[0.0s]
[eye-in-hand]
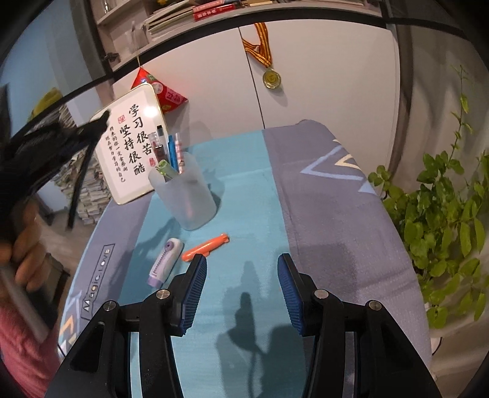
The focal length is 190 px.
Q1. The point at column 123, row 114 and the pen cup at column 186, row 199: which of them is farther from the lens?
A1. point at column 123, row 114

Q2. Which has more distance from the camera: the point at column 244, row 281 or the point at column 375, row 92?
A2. point at column 375, row 92

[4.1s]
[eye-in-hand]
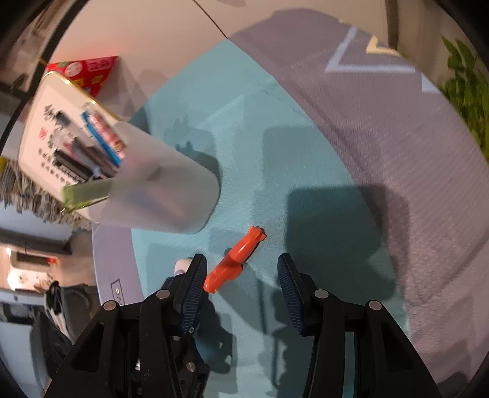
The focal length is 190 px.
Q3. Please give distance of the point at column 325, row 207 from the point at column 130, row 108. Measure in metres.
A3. 0.607

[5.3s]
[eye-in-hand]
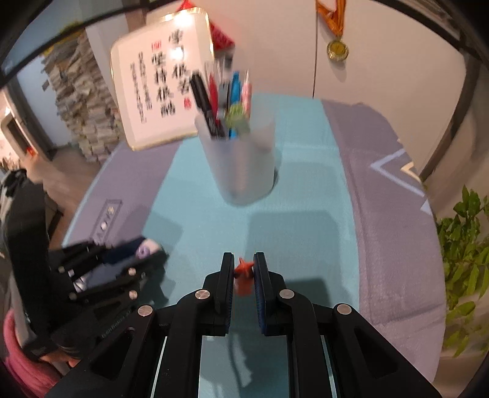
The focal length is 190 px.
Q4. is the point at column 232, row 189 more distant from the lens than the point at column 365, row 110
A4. no

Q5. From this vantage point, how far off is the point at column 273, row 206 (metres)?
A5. 0.217

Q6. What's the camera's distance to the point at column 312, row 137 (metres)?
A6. 0.279

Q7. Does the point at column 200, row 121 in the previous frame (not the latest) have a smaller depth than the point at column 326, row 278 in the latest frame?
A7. no

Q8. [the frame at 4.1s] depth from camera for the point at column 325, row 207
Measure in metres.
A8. 0.123

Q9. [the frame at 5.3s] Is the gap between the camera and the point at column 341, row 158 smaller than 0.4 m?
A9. yes

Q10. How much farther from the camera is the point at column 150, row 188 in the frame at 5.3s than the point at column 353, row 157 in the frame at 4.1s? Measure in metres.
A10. 0.137

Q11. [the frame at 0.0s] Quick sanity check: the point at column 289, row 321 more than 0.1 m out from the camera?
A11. yes

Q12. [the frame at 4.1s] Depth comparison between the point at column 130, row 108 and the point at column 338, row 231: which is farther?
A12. point at column 130, row 108

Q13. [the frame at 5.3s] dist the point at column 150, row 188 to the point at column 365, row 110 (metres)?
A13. 0.478

